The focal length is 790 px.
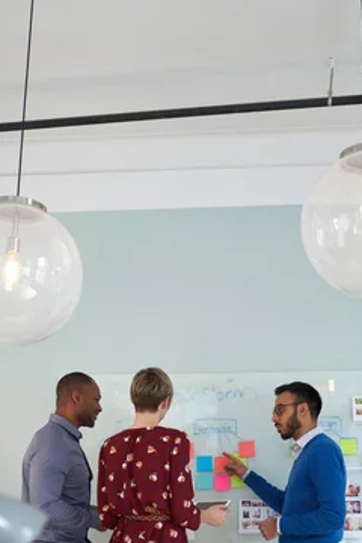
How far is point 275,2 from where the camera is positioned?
307 centimetres

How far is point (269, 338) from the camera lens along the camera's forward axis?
151 inches

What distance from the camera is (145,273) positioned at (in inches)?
158

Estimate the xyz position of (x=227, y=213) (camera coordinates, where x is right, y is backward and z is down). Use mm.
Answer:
(236, -4056, -296)

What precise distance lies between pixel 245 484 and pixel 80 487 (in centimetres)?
87

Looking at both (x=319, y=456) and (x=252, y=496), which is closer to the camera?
(x=319, y=456)

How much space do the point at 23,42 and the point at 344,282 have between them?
1.98 m

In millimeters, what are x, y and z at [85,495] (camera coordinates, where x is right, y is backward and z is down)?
(-393, -3185, 917)

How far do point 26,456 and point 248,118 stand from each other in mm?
1954

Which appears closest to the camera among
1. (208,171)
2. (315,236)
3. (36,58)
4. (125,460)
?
(315,236)

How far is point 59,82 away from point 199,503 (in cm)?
203

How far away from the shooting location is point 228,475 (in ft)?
12.0

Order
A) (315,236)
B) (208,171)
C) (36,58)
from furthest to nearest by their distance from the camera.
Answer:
1. (208,171)
2. (36,58)
3. (315,236)

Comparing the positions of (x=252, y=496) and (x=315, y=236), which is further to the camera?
(x=252, y=496)

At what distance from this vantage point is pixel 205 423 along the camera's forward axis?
12.3 ft

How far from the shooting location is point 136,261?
4054mm

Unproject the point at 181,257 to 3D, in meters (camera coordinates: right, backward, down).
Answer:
(0.00, -4.02, -0.07)

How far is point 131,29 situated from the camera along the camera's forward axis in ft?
10.7

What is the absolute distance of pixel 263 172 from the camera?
4.09 metres

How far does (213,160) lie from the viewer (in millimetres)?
4125

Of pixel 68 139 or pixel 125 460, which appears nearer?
pixel 125 460

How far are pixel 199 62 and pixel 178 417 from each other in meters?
1.64

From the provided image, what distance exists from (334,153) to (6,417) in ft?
6.96
